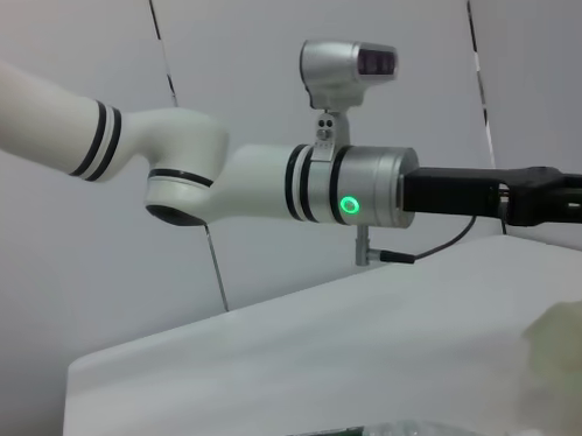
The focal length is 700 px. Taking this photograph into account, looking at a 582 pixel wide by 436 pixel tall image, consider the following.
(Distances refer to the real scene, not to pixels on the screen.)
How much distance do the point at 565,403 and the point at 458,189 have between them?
17.0 cm

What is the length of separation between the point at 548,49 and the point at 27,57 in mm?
567

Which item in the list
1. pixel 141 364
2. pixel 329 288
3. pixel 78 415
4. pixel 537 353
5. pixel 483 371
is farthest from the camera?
pixel 329 288

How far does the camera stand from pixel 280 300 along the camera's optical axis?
2.917ft

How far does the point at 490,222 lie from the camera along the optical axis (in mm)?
976

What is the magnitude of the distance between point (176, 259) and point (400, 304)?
0.28 meters

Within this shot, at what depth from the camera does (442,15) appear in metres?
0.90

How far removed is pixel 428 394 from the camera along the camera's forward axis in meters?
0.55

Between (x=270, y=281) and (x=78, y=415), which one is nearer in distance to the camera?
(x=78, y=415)

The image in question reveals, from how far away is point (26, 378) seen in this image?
0.83 metres

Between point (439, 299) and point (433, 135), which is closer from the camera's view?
point (439, 299)

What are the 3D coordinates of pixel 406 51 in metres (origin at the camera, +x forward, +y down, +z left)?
(0.893, -0.209, -0.145)

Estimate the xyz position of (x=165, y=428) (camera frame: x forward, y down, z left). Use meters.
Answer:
(0.588, 0.175, 0.105)

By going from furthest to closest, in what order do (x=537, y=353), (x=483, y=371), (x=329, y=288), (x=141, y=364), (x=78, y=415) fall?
(x=329, y=288) > (x=141, y=364) > (x=78, y=415) > (x=483, y=371) > (x=537, y=353)

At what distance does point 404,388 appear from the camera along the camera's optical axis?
56.6cm

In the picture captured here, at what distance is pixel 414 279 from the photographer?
0.86 metres

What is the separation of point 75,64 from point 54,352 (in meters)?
0.33

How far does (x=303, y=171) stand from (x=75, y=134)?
16.4cm

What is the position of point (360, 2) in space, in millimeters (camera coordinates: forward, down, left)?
(867, -262, -85)

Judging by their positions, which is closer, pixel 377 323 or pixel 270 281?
pixel 377 323

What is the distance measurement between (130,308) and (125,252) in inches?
2.73

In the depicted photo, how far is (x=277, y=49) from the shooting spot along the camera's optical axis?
84.9cm

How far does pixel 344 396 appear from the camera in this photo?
0.57m
